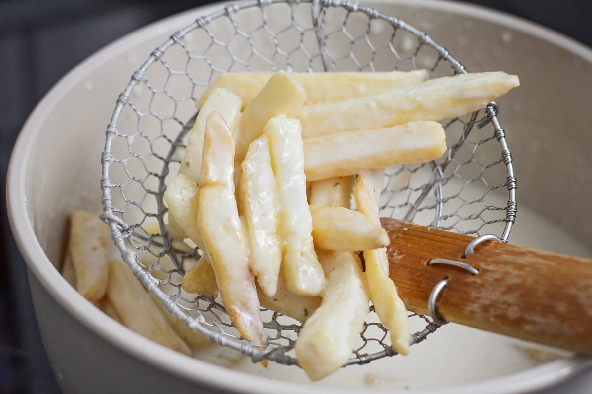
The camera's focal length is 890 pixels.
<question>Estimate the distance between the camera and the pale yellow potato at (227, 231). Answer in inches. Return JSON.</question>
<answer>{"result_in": 11}</answer>
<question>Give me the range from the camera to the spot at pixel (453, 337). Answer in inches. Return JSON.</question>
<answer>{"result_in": 15}</answer>
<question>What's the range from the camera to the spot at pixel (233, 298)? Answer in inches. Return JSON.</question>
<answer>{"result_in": 11}</answer>
